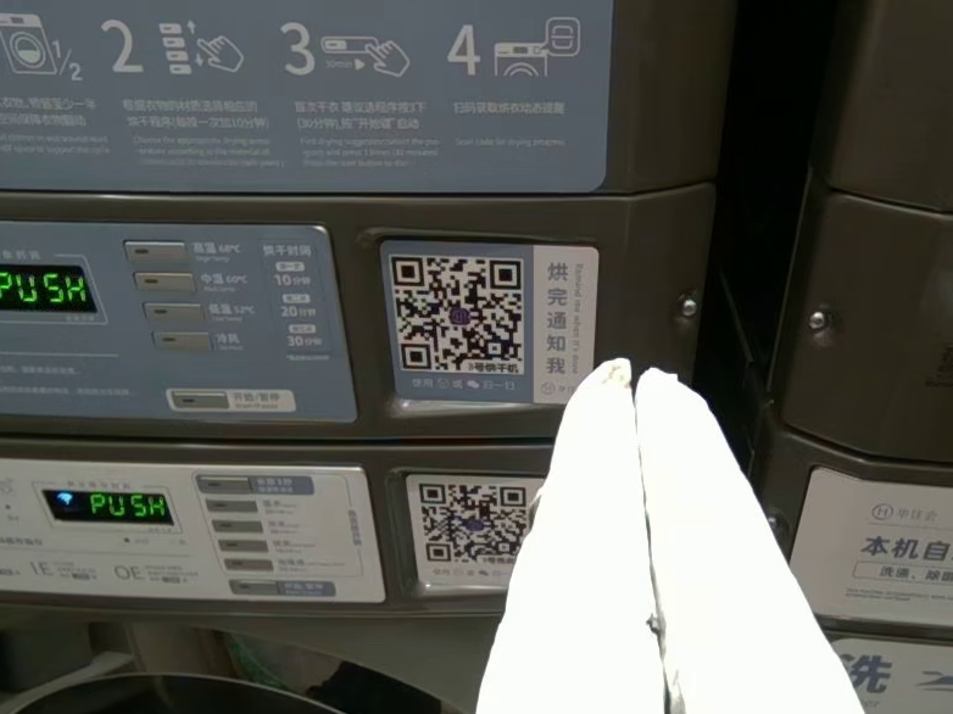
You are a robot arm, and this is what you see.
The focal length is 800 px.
Operator: Can you tell whether the QR code sticker at (458,294) is broader than 4 in?
Robot: No
